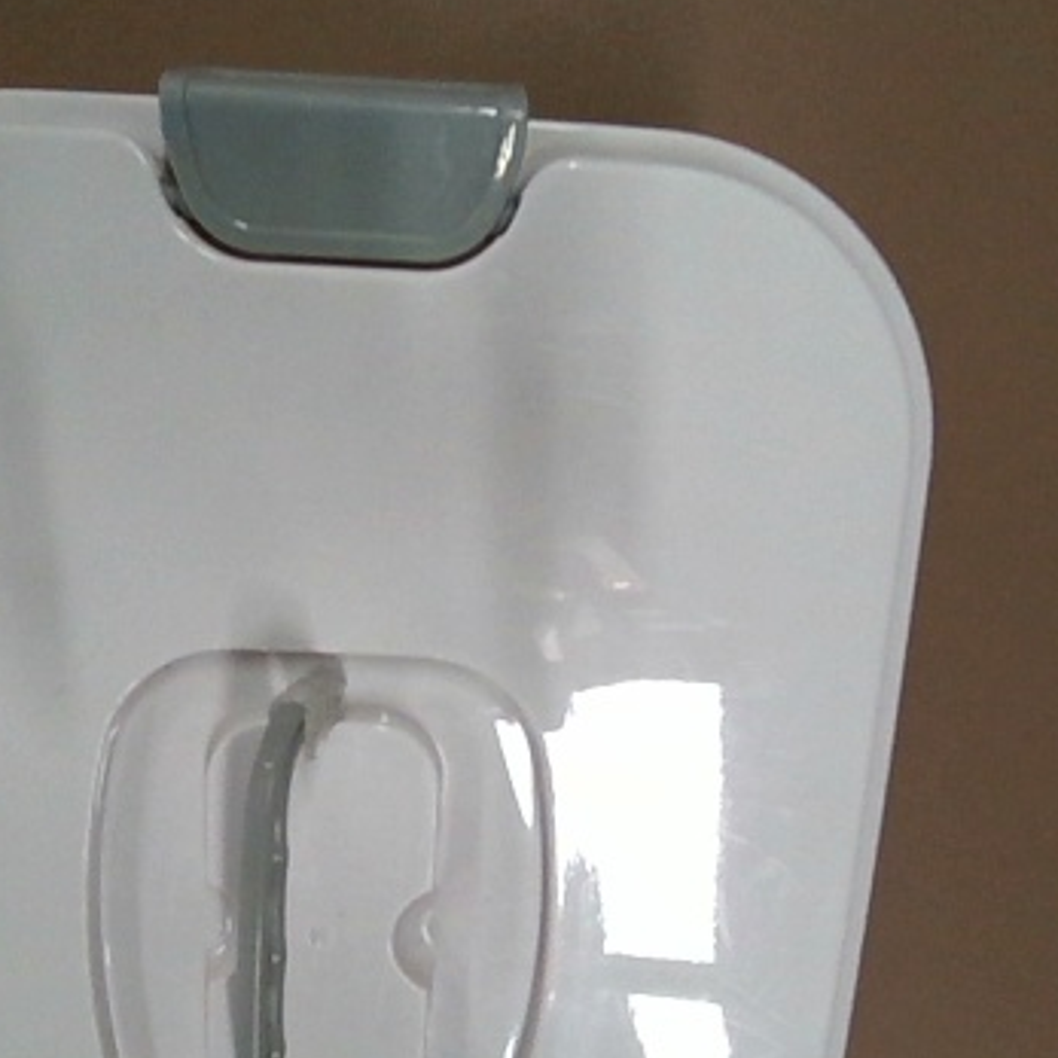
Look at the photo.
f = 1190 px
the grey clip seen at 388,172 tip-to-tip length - 6.2 cm.
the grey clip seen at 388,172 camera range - 20.8 cm.
